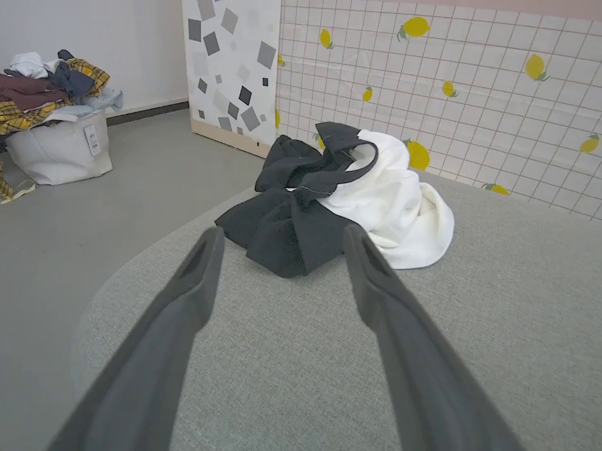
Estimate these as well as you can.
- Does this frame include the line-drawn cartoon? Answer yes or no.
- no
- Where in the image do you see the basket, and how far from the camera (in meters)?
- (x=59, y=153), 1.053 metres
